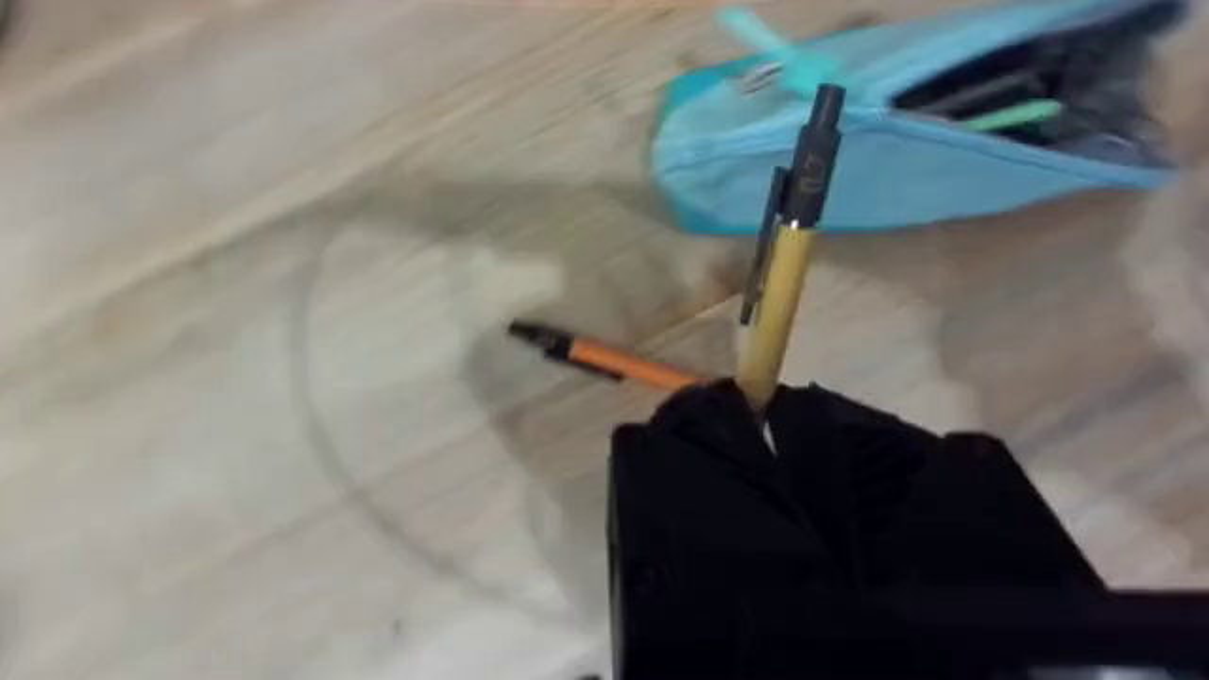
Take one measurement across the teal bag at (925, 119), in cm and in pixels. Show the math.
Actual size ~ 23.7 cm
Opposite edges: (650, 161), (1141, 87)
Size in pixels = sqrt((1141 - 650)**2 + (161 - 87)**2) = 497 px
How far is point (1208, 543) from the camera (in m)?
0.407
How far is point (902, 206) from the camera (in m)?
0.327
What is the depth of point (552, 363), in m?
0.360
